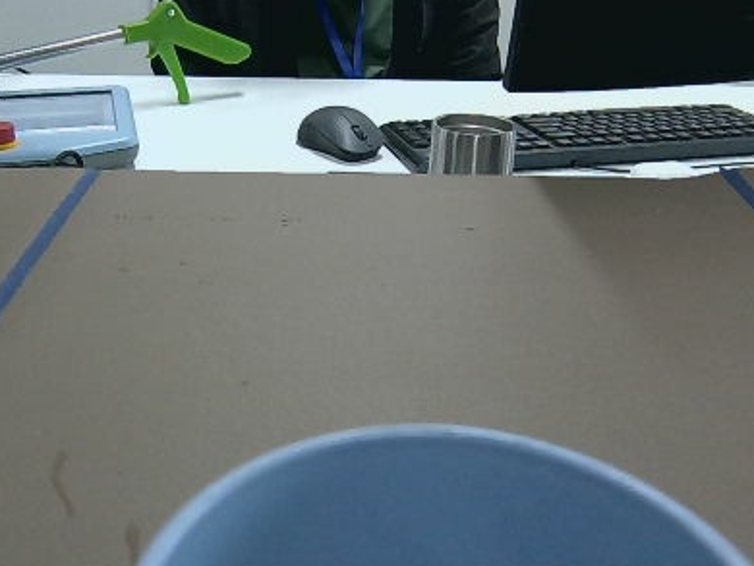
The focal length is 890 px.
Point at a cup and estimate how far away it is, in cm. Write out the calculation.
Pixel: (474, 145)
Edge pixels: (432, 144), (513, 144)
Apparent size = 513 - 432 = 81 px
True size ~ 5.4 cm
Depth = focal length * true size / apparent size = 890 * 5.4 / 81 = 59.3 cm
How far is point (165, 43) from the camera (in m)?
1.06
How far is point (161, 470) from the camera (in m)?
0.30
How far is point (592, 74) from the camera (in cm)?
63.3
